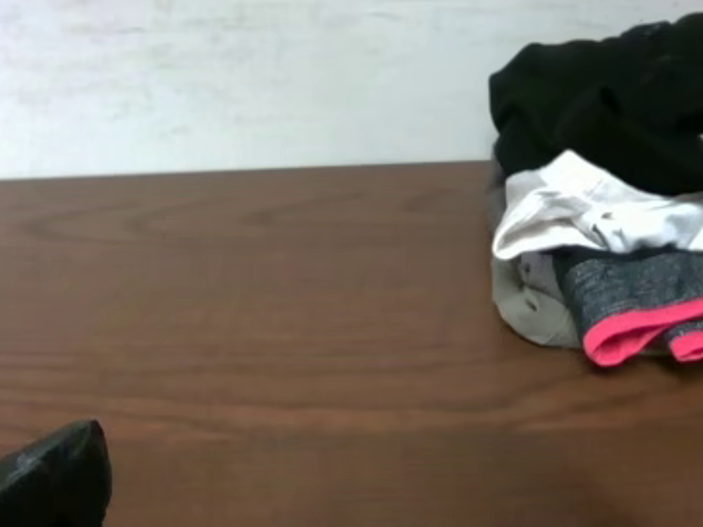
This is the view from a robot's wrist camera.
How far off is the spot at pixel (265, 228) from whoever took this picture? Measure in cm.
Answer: About 52.4 cm
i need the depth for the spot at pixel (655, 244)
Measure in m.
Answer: About 0.322 m
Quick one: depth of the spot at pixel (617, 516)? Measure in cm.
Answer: About 26.4 cm
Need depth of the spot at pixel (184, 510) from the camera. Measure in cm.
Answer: About 29.8 cm
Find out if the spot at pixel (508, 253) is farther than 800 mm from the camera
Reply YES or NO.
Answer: NO
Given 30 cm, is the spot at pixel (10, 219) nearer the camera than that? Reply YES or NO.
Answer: NO
